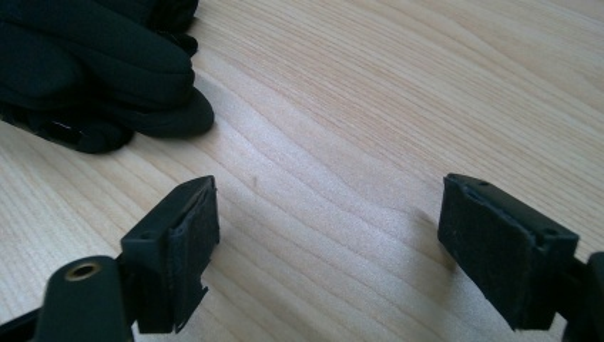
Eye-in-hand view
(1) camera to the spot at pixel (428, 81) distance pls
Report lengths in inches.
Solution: 5.6 in
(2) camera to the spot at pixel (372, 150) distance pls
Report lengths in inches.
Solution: 4.8 in
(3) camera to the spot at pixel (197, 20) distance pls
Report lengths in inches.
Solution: 6.4 in
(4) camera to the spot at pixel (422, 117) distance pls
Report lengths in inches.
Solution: 5.2 in
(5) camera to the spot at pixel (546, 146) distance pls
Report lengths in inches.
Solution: 4.9 in
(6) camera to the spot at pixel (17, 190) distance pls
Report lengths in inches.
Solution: 4.4 in
